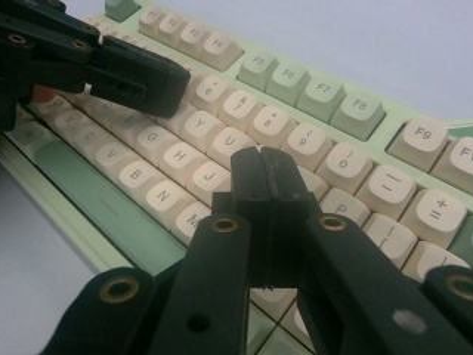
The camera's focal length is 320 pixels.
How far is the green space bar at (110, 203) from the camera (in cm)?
13.7
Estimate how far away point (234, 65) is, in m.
0.179
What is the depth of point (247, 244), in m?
0.067
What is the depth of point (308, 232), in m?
0.071
